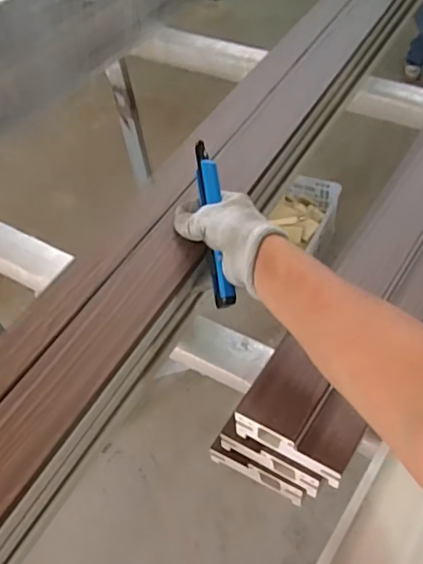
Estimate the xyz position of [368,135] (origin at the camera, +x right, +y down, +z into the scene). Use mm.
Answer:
(639, -571, 2103)

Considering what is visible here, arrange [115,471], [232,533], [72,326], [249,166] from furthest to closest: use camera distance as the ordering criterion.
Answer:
[115,471] > [232,533] > [249,166] > [72,326]

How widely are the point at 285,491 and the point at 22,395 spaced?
9.47 inches

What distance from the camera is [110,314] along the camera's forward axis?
1.508 ft

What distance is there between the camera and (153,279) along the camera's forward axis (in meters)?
0.485

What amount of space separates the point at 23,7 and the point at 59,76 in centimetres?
12.7

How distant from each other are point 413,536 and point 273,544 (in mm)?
1074

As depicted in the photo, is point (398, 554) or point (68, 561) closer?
point (398, 554)

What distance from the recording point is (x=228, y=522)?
1.353 meters

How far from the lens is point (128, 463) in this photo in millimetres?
1516

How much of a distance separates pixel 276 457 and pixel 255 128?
0.380m

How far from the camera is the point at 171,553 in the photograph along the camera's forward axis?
1343 mm

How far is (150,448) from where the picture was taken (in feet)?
5.068

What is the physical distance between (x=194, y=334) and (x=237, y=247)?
19.7 cm

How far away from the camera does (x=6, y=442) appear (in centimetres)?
37.9

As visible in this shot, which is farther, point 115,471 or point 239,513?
point 115,471

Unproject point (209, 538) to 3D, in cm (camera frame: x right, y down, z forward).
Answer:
(-0.6, 72.4, 134.1)

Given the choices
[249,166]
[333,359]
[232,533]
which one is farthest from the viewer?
[232,533]

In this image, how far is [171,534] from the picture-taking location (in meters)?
1.370

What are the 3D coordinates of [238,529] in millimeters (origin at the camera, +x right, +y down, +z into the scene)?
(76, 697, 1337)

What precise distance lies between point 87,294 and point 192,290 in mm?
113

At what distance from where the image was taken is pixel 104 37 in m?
1.075

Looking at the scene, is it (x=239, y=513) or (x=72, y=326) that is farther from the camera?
(x=239, y=513)
